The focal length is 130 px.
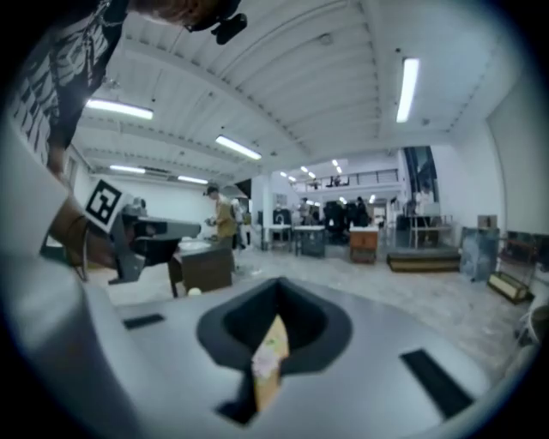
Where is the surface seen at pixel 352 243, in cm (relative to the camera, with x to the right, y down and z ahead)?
(159.2, 58.1, 254.7)

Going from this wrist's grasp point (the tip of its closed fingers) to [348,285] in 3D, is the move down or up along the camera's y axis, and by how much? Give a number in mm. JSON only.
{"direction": "down", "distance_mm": 1001}

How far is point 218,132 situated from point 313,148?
2.449 meters

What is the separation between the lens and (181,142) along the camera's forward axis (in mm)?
2370

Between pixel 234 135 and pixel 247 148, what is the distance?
466 mm

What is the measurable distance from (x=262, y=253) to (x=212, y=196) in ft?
7.804

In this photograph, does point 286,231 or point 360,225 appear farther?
point 286,231

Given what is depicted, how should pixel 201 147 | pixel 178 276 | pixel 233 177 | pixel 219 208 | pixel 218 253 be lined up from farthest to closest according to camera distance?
pixel 233 177, pixel 201 147, pixel 219 208, pixel 178 276, pixel 218 253

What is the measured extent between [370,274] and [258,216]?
393.9 centimetres

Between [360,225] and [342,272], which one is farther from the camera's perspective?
[360,225]

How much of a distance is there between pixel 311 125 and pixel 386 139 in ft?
5.993

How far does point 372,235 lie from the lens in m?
2.296

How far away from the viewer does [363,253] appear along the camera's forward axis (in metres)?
2.532

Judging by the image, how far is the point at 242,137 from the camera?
266.8 cm

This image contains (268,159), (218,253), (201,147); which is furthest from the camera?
(268,159)

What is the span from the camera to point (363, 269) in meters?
2.151

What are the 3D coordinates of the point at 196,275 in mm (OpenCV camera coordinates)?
(-678, 492, 906)

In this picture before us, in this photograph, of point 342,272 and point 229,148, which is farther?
point 229,148

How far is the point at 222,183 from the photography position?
548.4 centimetres

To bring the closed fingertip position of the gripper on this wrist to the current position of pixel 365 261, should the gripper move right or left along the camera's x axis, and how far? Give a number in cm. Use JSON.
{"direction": "right", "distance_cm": 196.3}

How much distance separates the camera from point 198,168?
421.3cm

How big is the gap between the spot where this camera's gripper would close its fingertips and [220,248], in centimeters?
119.4

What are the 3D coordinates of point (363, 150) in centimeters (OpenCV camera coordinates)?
(207.4, -162.0, 262.8)

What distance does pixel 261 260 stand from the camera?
120.95 inches

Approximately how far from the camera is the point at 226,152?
3.288 meters

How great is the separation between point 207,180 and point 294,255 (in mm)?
4408

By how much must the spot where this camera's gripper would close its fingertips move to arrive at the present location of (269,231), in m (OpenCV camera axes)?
(-0.287, 0.460, 4.091)
